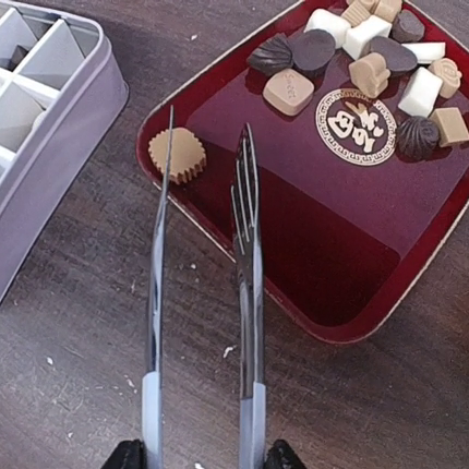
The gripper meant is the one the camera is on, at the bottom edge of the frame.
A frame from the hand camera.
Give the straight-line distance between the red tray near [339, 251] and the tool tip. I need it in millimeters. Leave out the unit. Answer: 142
